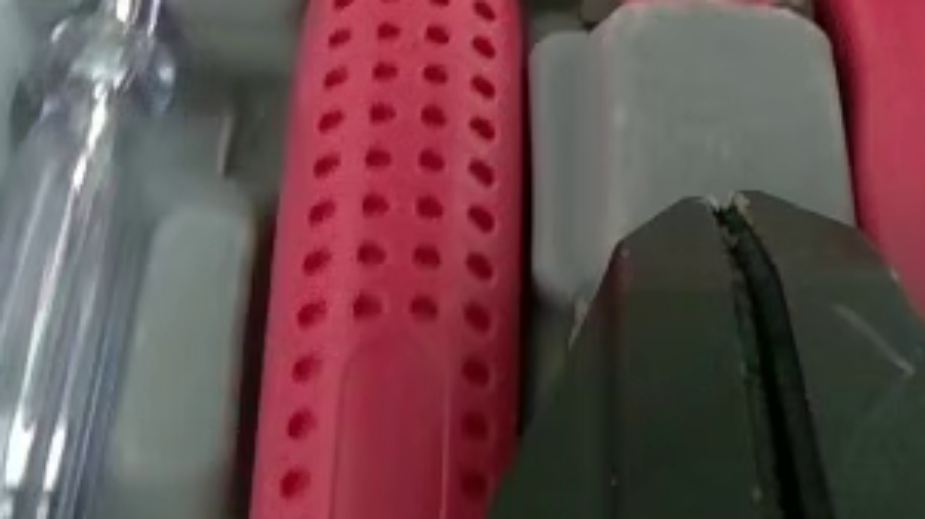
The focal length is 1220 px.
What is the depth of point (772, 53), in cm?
11.5
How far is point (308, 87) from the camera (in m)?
0.11
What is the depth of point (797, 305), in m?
0.07
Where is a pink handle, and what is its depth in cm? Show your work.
Pixel: (394, 323)
Endpoints: (268, 346), (515, 378)
Size in pixels = √((515 - 268)² + (378 - 346)²) = 249 px
Real size ≈ 2.0 cm
Distance from the camera = focal length × real size / size in pixels = 1220 × 2.0 / 249 = 9.8 cm
